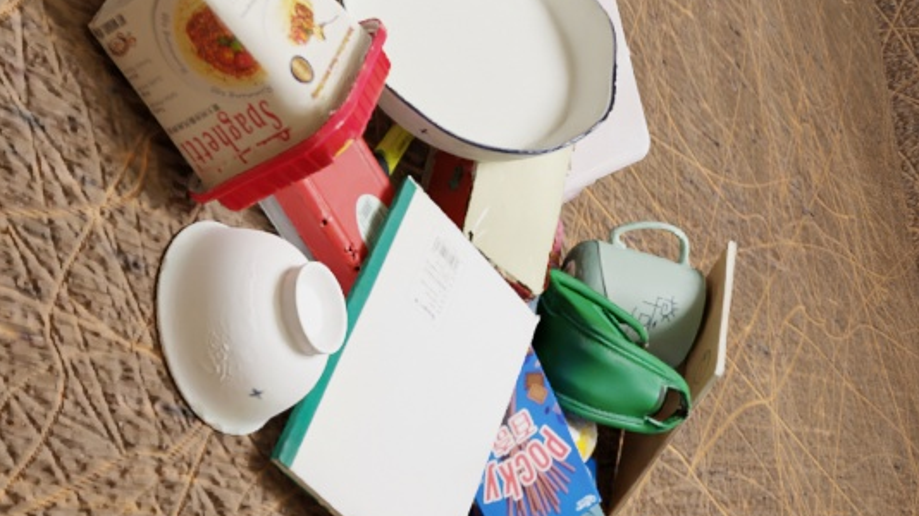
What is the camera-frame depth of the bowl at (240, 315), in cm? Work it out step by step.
Opposite edges: (245, 227), (245, 435)
Real size parallel to the image plane: about 11.2 cm
Size in pixels = 435 - 227 = 208 px
Focal length: about 1580 px
Depth = focal length * real size / size in pixels = 1580 * 11.2 / 208 = 85.1 cm
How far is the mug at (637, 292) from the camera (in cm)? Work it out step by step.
Opposite edges: (573, 247), (687, 356)
Real size parallel to the image plane: about 12.7 cm
Size in pixels = sqrt((687 - 573)^2 + (356 - 247)^2) = 158 px
Depth = focal length * real size / size in pixels = 1580 * 12.7 / 158 = 127.0 cm
